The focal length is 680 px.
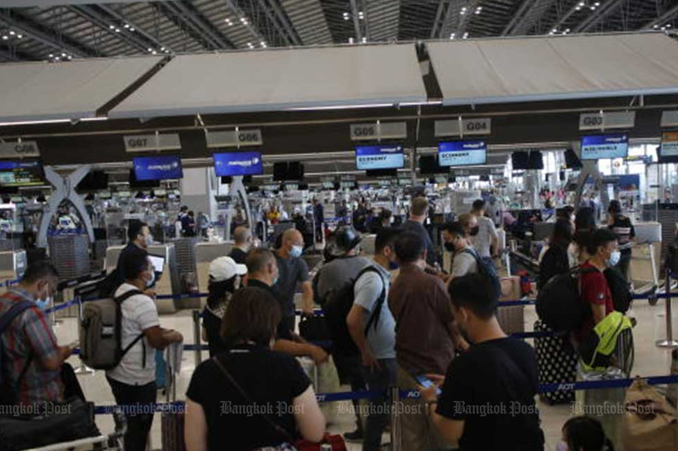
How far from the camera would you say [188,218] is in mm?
20602

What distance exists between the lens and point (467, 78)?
6.63 meters

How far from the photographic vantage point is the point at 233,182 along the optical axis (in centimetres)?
1900

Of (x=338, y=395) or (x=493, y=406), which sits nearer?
(x=493, y=406)

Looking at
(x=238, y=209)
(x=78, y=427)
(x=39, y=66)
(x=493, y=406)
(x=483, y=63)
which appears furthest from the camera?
(x=238, y=209)

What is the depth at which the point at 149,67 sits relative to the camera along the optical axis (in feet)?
26.9

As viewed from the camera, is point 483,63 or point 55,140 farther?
point 55,140

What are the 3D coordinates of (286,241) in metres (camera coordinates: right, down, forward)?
(-0.49, 0.15, 6.53)

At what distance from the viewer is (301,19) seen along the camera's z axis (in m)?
25.5

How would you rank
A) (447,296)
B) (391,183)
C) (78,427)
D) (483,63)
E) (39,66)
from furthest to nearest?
(391,183) > (39,66) > (483,63) > (447,296) > (78,427)

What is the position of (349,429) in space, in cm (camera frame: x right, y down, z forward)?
(10, 190, 635)

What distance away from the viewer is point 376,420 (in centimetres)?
484

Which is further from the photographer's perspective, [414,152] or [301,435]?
[414,152]

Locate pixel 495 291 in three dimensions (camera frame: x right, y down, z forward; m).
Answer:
(0.69, 0.29, 2.96)

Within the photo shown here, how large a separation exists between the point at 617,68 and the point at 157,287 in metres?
10.4

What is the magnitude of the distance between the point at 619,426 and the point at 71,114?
5282 mm

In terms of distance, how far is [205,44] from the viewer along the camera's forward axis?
82.5 feet

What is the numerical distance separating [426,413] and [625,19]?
2512 cm

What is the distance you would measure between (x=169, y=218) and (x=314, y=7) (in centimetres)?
1294

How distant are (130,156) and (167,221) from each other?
1890 centimetres

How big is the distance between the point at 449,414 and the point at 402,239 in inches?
77.9

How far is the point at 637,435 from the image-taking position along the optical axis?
3.16 m

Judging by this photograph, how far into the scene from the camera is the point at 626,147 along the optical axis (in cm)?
1111
